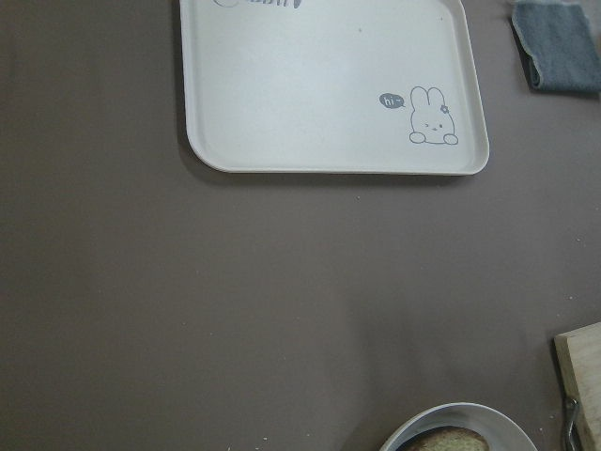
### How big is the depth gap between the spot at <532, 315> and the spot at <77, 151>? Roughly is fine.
Roughly 12 centimetres

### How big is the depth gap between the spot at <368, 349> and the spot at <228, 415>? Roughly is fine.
Roughly 5 centimetres

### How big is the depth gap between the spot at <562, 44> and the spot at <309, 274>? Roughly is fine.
Roughly 17 centimetres

